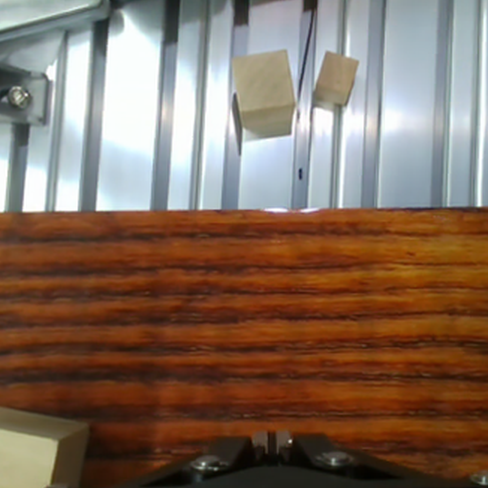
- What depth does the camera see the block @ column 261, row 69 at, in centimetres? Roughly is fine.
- approximately 36 centimeters
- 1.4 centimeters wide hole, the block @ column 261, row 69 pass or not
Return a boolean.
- false
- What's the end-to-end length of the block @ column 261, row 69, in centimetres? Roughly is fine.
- approximately 5 centimeters
